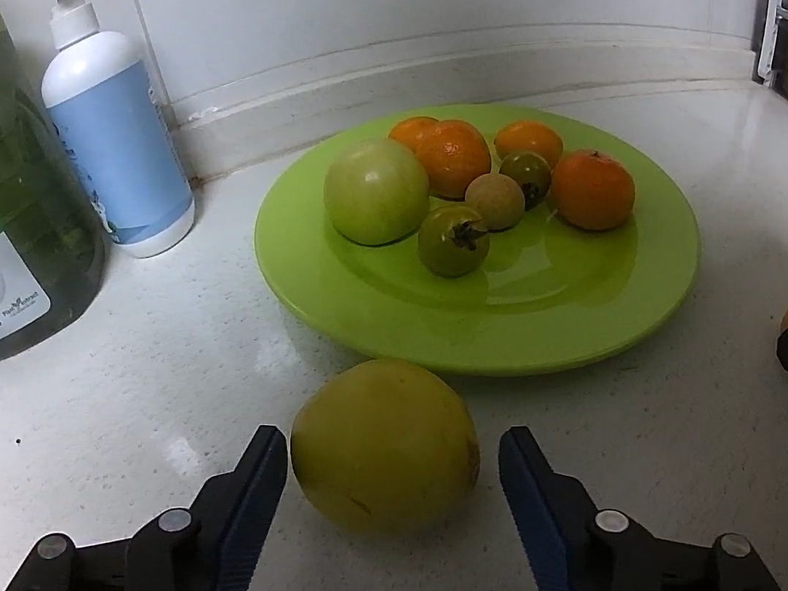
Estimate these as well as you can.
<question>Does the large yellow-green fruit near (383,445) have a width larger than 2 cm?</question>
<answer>yes</answer>
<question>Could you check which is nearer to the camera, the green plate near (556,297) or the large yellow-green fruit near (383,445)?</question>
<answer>the large yellow-green fruit</answer>
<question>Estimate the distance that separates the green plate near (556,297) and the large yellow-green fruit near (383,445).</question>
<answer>about 4.2 in</answer>
